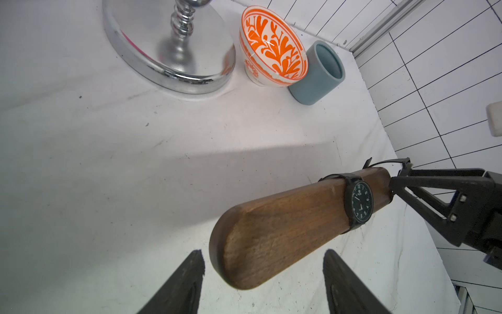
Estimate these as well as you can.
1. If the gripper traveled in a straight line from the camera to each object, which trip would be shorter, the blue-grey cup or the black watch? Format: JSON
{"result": "the black watch"}
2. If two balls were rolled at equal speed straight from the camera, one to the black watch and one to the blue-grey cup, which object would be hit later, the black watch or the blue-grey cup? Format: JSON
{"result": "the blue-grey cup"}
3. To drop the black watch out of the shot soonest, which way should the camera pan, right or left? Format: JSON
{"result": "left"}
